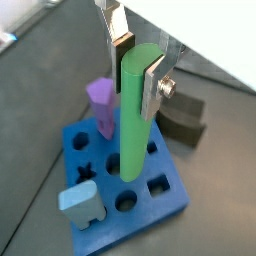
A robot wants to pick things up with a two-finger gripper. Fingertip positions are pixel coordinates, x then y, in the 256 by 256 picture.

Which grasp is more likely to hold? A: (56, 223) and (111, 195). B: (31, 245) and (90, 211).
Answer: A

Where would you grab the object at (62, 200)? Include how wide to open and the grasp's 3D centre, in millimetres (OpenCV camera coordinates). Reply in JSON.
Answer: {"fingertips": [[62, 217], [103, 188]], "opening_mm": 67, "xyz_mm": [-64, 85, 241]}

